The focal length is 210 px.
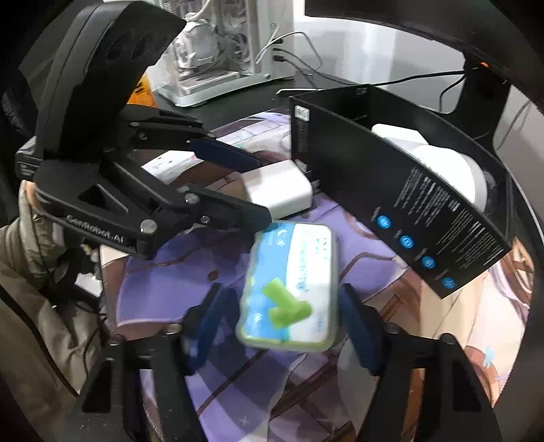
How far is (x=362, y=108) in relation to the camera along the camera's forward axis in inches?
7.29

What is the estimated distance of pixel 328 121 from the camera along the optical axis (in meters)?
0.119

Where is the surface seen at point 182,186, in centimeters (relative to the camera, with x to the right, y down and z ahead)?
(-4.9, -2.4, 9.2)

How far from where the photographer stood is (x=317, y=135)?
0.444 ft

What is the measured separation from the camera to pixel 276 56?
321 millimetres

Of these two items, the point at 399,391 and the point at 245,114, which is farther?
the point at 245,114

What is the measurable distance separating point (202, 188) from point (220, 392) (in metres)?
0.115

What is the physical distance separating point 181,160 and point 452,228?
10.26 inches

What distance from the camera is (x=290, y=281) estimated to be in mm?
112

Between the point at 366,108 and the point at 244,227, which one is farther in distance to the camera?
the point at 366,108

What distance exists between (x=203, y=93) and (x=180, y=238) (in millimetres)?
325

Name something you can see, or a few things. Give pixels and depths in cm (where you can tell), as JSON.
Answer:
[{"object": "green-rimmed flat tin", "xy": [292, 285], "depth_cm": 11.0}, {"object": "white charger block", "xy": [280, 189], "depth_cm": 14.1}, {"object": "black open box", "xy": [408, 190], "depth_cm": 10.0}, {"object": "white PC case", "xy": [217, 44]}]

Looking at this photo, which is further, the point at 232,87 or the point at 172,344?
the point at 232,87

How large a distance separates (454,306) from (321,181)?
148 mm

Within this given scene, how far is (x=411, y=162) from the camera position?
0.089 m

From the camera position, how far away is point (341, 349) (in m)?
0.105

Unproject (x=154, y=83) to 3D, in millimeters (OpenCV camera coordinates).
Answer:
(-435, -521, 469)

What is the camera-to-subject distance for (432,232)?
9.9 cm
